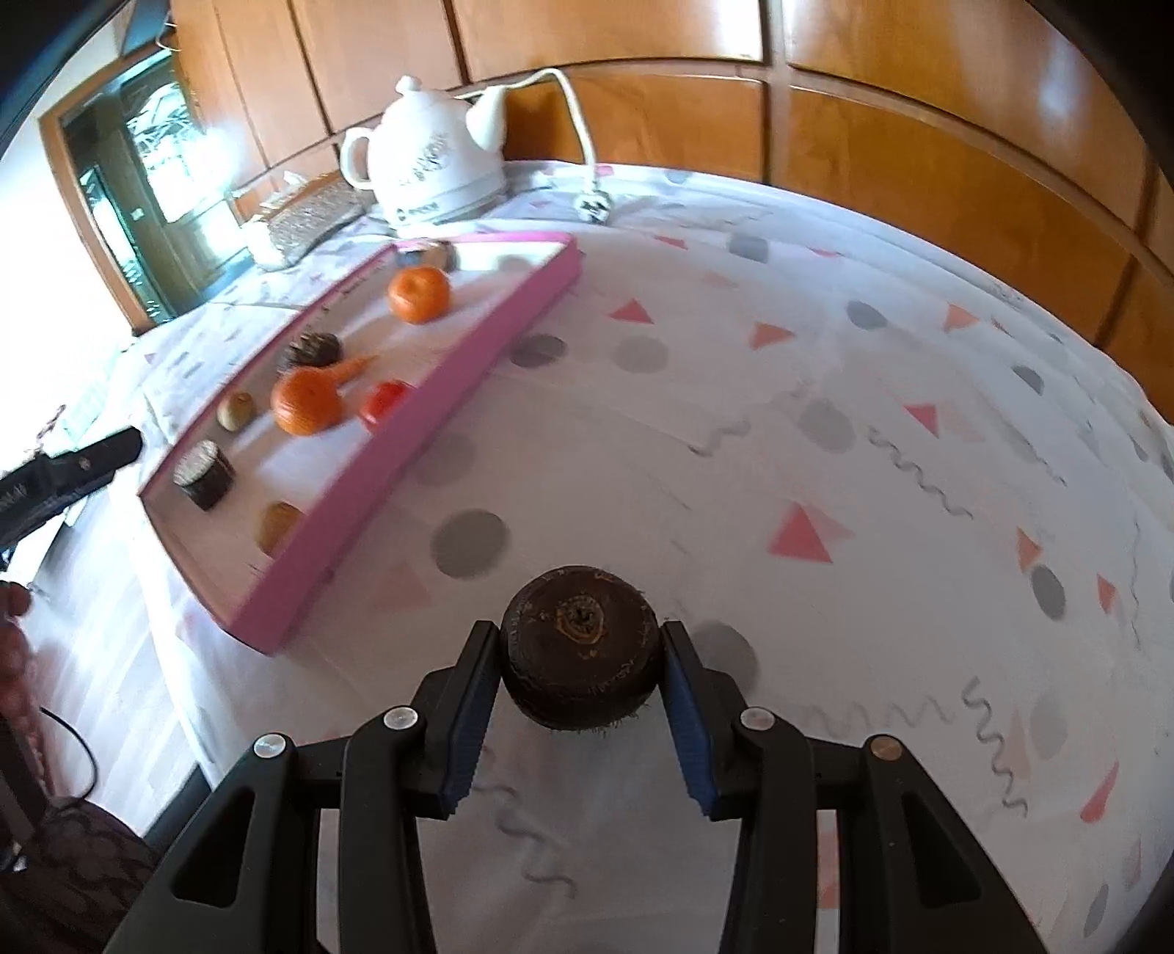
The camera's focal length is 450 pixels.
If the white electric kettle were slid to the dark brown round fruit @ (580, 634), which way would it move in the image, down or up? Format: JSON -> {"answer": "down"}
Could you work out how the pink-rimmed tray @ (491, 289) must move to reach the white electric kettle @ (434, 153), in terms of the camera's left/right, up/down and forward/back? [cm] Count right and up and forward as positive. Format: JSON -> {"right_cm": -8.4, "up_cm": 20.6, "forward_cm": 4.9}
Considering only horizontal position, should the red tomato @ (385, 395) be moved right or left to be centred in the frame? Format: JSON -> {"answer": "right"}
Would a robot that picked up the red tomato @ (385, 395) and carried it to the pink-rimmed tray @ (491, 289) need to move it farther from the camera or closer to the camera? Format: JSON -> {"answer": "farther"}
Pretend the robot grabs the red tomato @ (385, 395) and brings it to the dark brown round fruit @ (580, 634). Does the gripper carry it left or right in the frame? Format: JSON -> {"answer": "right"}
is the dark brown round fruit @ (580, 634) narrow enough for a gripper opening of 2 centimetres? Format: JSON -> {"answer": false}
With respect to the dark brown round fruit @ (580, 634), where is the red tomato @ (385, 395) in depth from the camera: farther or closer? Format: JSON -> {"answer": "farther"}
Going by the picture alone, is the red tomato @ (385, 395) up or down from the white electric kettle? One word. Format: JSON -> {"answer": "down"}
